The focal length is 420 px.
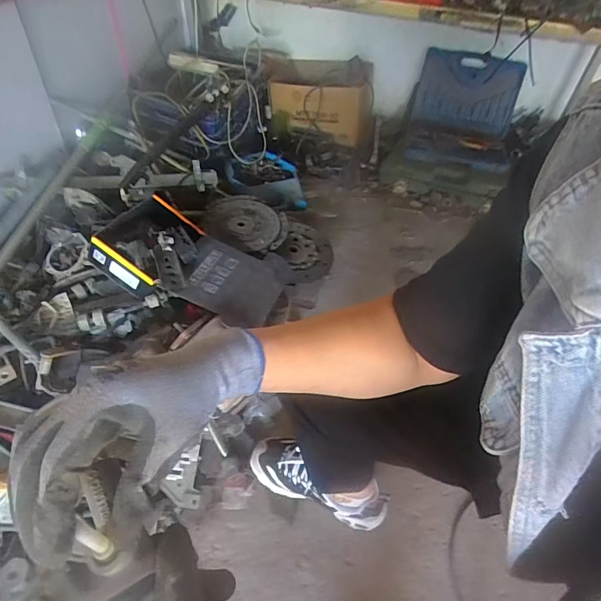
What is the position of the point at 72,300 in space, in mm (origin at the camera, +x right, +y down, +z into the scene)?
(-513, -1, 953)

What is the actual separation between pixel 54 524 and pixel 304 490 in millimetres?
588

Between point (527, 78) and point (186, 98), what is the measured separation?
122.8cm

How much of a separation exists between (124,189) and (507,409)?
996 millimetres

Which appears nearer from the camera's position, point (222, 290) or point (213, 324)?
point (213, 324)

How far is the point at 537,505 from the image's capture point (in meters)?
0.242

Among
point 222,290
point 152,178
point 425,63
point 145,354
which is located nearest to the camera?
point 145,354

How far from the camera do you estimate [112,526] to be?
235 mm

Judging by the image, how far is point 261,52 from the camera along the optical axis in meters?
1.687

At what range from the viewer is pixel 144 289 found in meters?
0.927

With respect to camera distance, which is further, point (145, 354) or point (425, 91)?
point (425, 91)

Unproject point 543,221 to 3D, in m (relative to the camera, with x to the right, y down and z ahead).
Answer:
(0.134, -0.044, 0.233)

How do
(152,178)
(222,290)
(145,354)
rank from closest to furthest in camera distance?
(145,354) < (222,290) < (152,178)

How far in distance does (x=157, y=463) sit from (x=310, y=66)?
1686 mm

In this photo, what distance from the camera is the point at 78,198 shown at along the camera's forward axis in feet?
3.503

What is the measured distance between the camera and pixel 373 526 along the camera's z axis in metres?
0.774

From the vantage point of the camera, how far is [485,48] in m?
1.580

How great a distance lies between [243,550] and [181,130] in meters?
1.121

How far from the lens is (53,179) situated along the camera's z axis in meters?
1.141

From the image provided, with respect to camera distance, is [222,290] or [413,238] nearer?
[222,290]

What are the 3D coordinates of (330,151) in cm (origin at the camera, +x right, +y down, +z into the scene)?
(11.2, -56.4, 159.8)

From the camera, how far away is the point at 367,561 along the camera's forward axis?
754 mm

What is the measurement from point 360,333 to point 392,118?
63.68 inches
